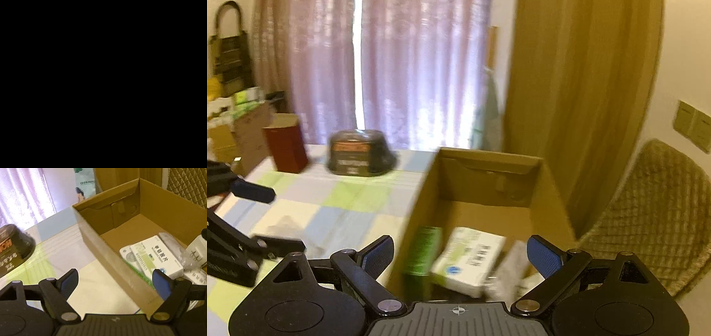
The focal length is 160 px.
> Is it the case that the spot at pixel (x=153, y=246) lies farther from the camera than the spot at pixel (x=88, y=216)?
No
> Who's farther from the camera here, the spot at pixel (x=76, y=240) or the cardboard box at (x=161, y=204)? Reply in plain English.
Of the spot at pixel (x=76, y=240) and the cardboard box at (x=161, y=204), the one with the larger depth is the spot at pixel (x=76, y=240).
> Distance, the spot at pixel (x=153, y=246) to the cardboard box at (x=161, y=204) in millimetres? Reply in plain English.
The Euclidean distance from the spot at pixel (x=153, y=246) to the cardboard box at (x=161, y=204) measures 129 mm.
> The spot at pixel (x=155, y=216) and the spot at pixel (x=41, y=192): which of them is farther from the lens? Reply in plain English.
In terms of distance to the camera, between the spot at pixel (x=155, y=216) and the spot at pixel (x=41, y=192) the larger belongs to the spot at pixel (x=41, y=192).
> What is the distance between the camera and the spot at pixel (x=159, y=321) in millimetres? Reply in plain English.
Measured from the camera, the spot at pixel (x=159, y=321) is 59 mm away.
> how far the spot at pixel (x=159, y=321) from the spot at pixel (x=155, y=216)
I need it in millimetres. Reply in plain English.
The direct distance between the spot at pixel (x=159, y=321) and the spot at pixel (x=155, y=216) works out to 413 mm.
